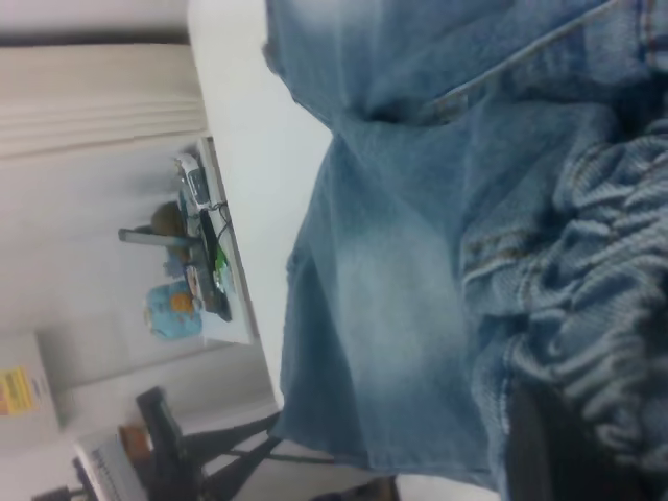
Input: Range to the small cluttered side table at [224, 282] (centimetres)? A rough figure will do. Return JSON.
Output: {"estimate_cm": 183}
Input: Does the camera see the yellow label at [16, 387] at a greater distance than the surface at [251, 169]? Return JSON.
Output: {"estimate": true}
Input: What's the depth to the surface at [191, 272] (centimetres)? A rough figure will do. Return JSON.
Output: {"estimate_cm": 246}
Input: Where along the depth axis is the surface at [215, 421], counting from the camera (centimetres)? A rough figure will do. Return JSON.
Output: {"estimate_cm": 310}
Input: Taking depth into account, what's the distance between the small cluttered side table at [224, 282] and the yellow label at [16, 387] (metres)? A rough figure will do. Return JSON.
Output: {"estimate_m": 1.55}
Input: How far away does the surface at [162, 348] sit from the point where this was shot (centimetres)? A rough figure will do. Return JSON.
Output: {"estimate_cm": 308}
